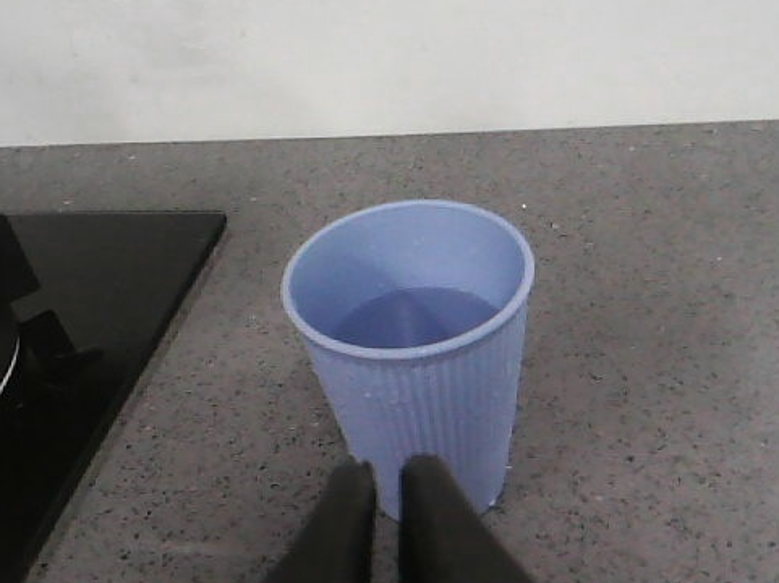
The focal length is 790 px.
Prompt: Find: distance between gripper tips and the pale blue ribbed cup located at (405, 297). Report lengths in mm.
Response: 192 millimetres.

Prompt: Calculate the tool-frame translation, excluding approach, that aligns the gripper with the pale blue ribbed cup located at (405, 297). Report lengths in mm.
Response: Right: 8 millimetres / down: 34 millimetres.

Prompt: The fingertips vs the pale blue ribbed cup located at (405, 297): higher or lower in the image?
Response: Lower.

